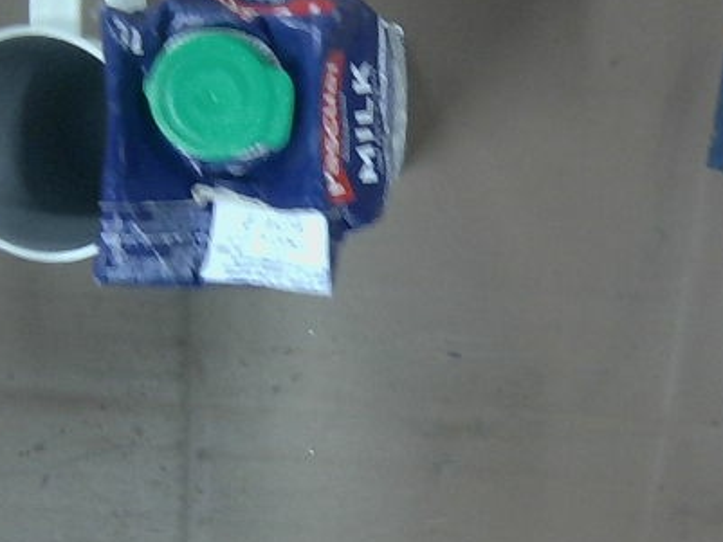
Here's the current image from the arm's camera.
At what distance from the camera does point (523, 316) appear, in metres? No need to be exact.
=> 0.41
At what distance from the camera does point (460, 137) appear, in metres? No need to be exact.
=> 0.39
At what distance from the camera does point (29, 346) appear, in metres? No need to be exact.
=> 0.43
